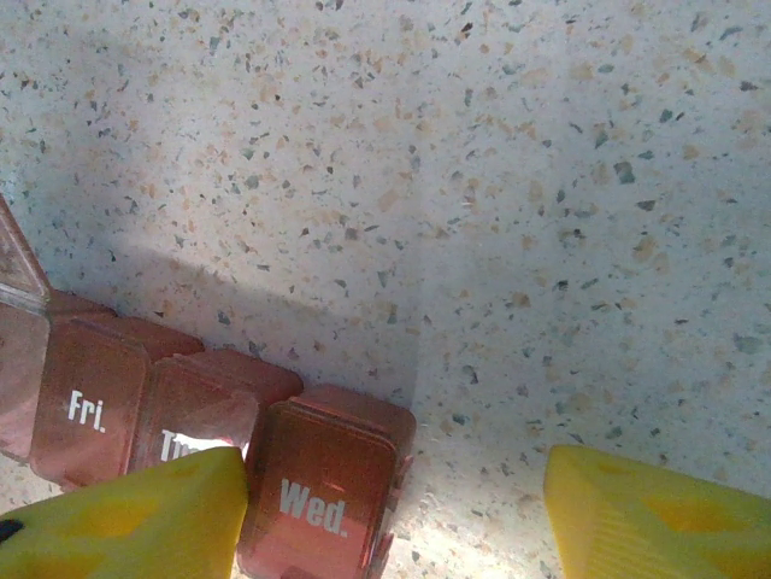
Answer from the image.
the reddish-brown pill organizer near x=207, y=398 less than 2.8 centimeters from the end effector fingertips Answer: no
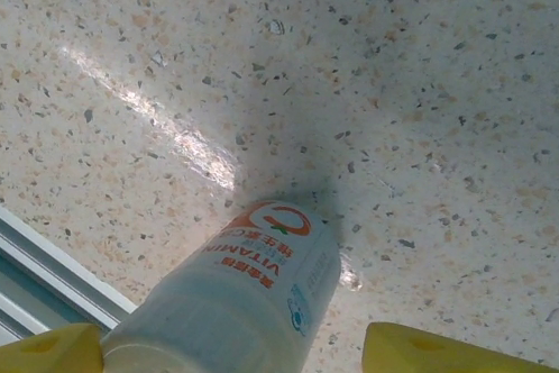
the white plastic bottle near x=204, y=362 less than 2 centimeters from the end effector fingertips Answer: yes
